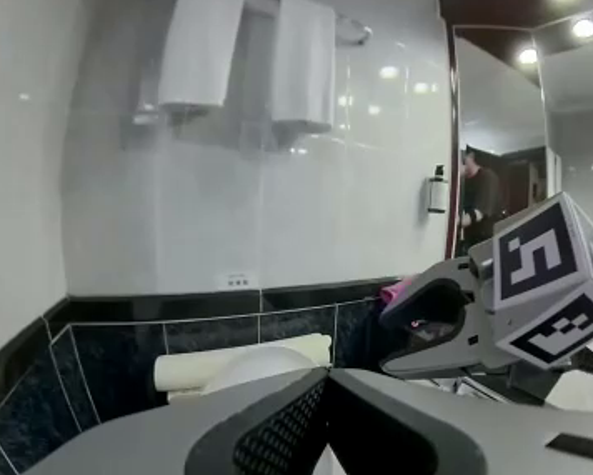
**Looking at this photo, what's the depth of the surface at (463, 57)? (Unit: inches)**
About 31.1 in.

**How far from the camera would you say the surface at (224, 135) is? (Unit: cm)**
About 55.9 cm.

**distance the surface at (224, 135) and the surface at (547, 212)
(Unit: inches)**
About 23.4 in.

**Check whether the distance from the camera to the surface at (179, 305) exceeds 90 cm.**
No.

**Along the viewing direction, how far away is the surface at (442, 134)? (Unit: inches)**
About 31.6 in.

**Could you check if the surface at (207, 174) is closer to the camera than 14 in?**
No.

